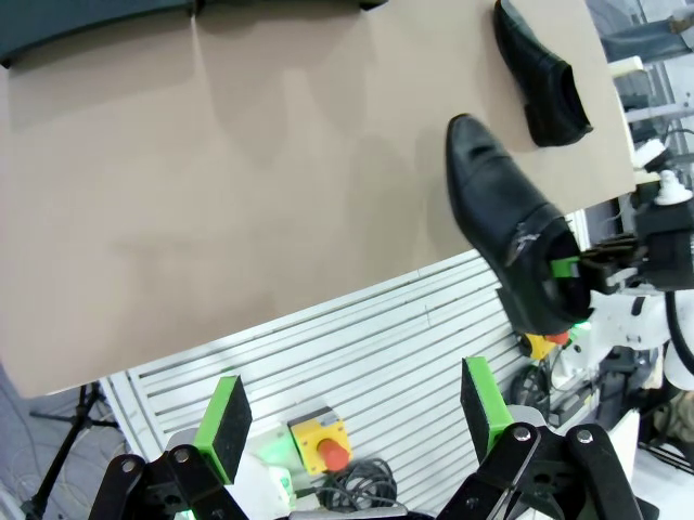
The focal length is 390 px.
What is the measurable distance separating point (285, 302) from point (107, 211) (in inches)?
8.47

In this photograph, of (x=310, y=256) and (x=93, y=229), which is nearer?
(x=93, y=229)

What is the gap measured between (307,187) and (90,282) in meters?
0.256

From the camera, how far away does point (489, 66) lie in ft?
1.780

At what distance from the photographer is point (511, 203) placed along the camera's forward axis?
387 mm

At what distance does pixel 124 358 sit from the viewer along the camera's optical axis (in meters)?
0.354

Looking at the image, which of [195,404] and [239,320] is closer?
[239,320]

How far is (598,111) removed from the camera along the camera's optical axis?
0.684m

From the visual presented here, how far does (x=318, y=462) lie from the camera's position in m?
0.529

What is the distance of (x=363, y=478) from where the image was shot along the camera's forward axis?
0.615 m

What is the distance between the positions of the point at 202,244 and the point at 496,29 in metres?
0.567

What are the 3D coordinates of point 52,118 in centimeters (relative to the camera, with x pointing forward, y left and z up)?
(30.6, 31.4, 15.6)

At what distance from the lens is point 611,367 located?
1.744 m

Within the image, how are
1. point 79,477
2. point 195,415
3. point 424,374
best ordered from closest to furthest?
point 195,415, point 424,374, point 79,477

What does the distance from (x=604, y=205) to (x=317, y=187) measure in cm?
233.8

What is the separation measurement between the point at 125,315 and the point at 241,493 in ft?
0.904

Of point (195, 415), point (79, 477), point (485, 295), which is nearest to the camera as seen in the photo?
point (195, 415)

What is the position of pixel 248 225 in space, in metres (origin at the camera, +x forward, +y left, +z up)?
(0.406, 0.109, 0.044)

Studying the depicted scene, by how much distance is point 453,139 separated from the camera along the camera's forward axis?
0.415m

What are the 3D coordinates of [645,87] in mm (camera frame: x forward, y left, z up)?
(2173, -2244, 1377)

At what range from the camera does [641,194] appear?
2015mm

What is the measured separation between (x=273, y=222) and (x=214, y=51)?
0.209m
